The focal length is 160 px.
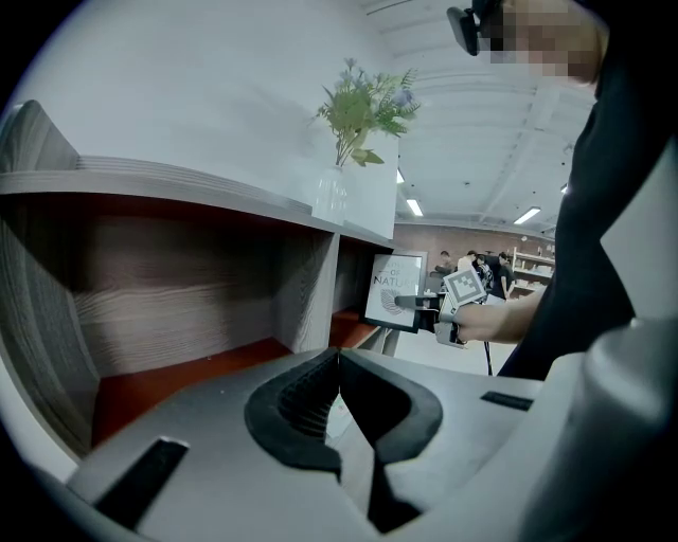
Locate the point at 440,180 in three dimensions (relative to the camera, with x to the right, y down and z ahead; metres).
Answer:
(2.059, -1.867, 2.719)

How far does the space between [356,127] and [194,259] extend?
326mm

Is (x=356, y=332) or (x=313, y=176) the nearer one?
(x=313, y=176)

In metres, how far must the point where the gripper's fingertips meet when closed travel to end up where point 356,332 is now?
0.269

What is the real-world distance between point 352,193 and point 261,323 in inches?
16.45

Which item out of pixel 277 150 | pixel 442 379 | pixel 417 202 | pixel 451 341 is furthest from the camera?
pixel 417 202

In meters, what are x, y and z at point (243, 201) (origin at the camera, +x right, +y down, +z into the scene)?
(-0.071, -0.051, 0.102)

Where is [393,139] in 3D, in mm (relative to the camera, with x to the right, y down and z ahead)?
(282, -697, 679)

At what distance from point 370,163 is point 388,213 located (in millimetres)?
258

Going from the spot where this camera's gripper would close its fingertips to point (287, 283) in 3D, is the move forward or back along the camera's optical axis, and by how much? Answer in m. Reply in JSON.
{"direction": "forward", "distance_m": 0.144}

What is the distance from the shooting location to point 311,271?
0.220 meters

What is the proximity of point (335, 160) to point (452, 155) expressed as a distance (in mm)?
2835

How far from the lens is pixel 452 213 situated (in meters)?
3.977

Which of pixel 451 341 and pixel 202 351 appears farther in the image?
pixel 451 341

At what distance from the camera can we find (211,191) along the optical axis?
8.2 cm

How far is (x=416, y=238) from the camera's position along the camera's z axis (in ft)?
17.098

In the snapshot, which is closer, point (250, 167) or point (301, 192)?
point (250, 167)

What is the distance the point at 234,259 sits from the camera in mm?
220

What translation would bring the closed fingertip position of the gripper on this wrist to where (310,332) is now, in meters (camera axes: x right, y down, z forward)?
(-0.051, 0.039, 0.117)

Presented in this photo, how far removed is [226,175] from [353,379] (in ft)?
0.938

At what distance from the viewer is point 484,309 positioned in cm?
24.9

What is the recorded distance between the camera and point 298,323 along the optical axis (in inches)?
9.55

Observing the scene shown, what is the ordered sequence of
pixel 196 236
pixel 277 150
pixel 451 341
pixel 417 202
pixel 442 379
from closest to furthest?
pixel 442 379
pixel 196 236
pixel 277 150
pixel 451 341
pixel 417 202

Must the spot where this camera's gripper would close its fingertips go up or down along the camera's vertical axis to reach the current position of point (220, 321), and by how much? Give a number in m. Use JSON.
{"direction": "down", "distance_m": 0.025}

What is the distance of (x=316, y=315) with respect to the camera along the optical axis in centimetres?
21.9

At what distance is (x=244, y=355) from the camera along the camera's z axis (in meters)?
0.222

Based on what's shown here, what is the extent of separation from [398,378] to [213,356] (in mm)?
277
